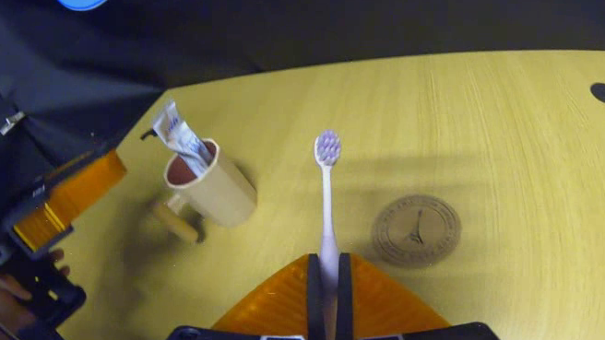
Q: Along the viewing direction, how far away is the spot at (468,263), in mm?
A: About 231mm from the camera.
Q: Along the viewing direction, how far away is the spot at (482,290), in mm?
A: About 209mm from the camera.
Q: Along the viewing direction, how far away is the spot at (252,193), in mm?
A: About 363mm from the camera.
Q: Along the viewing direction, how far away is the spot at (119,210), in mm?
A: About 451mm from the camera.
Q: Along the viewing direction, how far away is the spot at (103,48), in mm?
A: About 531mm from the camera.
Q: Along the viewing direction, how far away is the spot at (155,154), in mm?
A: About 536mm from the camera.
